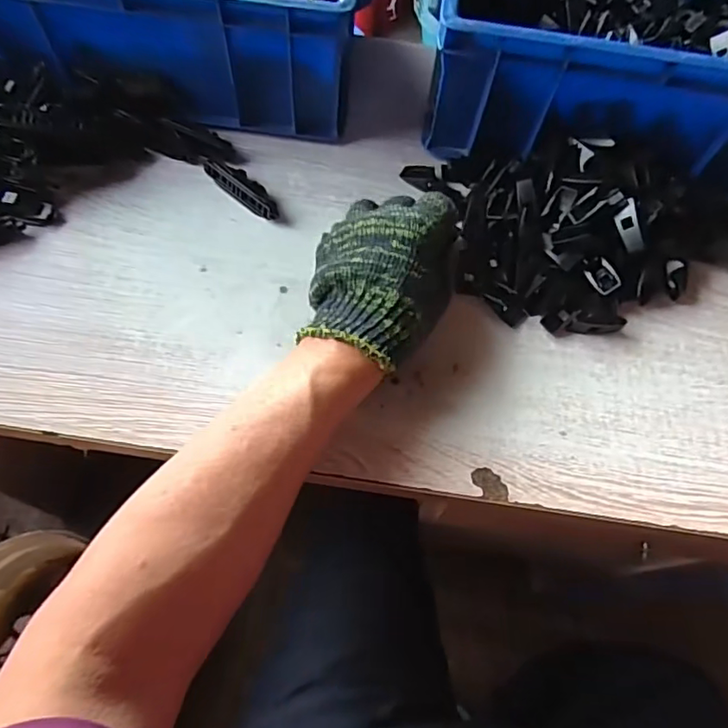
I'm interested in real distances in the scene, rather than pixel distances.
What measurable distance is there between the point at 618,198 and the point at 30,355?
0.456 metres

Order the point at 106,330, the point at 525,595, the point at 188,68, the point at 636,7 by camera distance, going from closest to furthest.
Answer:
the point at 106,330 → the point at 188,68 → the point at 636,7 → the point at 525,595

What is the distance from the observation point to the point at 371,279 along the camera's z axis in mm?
359

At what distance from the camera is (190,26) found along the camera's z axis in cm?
40.6

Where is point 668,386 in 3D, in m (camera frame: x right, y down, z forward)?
(0.229, 0.017, 0.415)

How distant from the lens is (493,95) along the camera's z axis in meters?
0.431

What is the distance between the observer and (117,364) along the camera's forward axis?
0.394 meters

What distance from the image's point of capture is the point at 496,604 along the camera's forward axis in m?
1.035

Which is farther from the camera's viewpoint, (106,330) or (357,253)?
(106,330)

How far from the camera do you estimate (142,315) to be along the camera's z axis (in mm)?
412

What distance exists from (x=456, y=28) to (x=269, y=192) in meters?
0.191

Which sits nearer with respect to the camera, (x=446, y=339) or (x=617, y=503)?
(x=617, y=503)

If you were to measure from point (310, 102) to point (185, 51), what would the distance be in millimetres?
105

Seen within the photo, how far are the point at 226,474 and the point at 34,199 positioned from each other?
0.303 metres

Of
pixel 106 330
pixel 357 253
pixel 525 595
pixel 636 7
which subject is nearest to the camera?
pixel 357 253

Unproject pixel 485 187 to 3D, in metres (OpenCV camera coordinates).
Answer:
(0.104, -0.151, 0.468)

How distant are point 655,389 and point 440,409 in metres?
0.164

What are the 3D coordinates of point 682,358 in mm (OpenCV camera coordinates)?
(247, -4, 427)

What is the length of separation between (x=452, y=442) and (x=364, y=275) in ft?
0.433

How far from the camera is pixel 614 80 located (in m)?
0.410

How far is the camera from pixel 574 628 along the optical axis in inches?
39.38

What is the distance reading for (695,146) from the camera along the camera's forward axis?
44.7 cm

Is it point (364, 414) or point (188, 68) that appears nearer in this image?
point (364, 414)
